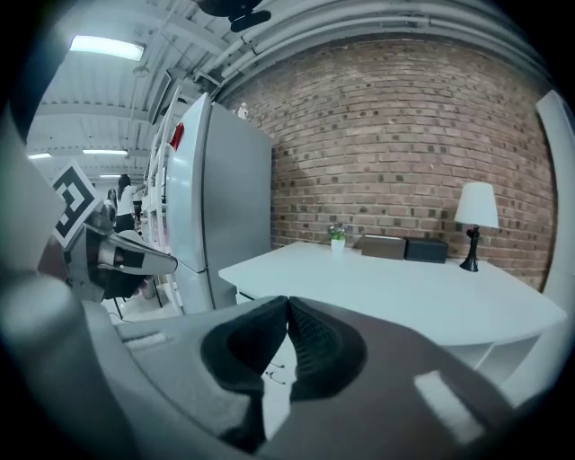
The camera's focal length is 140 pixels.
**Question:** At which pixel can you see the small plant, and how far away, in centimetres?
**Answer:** 336,235, 64 centimetres

